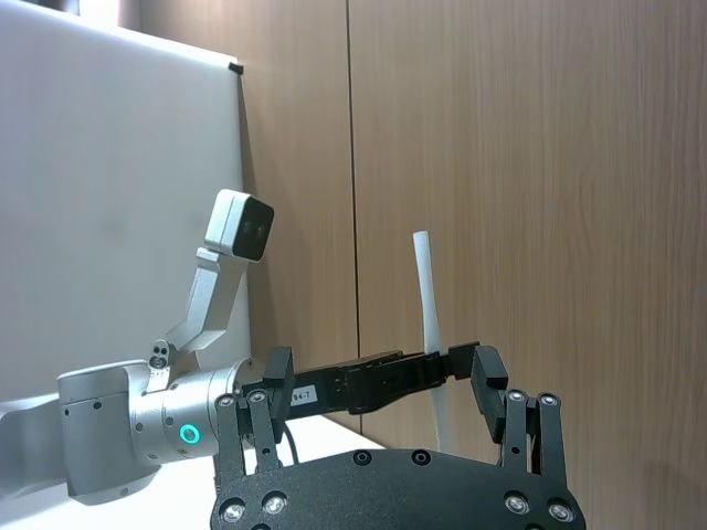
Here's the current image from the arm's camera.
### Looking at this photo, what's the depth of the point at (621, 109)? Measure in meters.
0.374 meters

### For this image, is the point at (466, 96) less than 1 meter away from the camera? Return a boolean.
true

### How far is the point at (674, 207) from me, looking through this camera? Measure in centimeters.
35.1 centimeters

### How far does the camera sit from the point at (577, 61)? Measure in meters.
0.398 meters

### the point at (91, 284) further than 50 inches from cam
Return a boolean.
false

